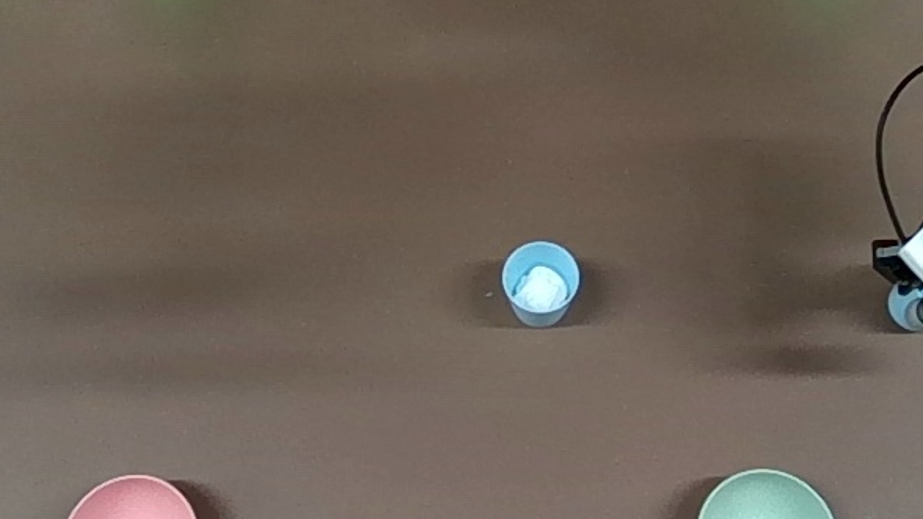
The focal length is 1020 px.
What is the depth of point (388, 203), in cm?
116.3
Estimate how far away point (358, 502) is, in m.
1.051
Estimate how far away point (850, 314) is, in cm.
110.8
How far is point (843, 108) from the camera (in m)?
1.193
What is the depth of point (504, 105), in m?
1.202
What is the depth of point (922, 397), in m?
1.076
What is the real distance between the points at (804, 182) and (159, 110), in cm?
75.7
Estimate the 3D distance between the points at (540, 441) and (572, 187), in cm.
29.7
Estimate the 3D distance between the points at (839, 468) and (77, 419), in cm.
79.9
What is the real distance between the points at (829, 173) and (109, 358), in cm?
83.2
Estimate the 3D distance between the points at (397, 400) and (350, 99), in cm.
37.1
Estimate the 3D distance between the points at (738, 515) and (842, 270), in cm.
29.8
